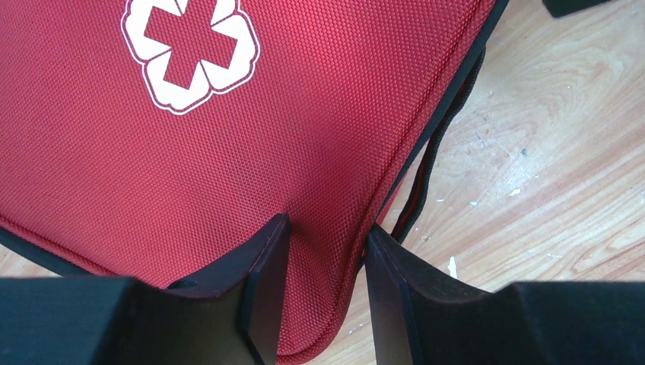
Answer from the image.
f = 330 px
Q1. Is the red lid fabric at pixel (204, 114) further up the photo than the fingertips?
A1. Yep.

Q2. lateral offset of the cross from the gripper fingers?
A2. 6.2 cm left to line up with the cross.

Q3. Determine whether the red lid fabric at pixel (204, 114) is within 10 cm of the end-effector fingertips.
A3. Yep

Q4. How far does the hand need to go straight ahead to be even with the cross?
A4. 5.7 cm along the approach axis.

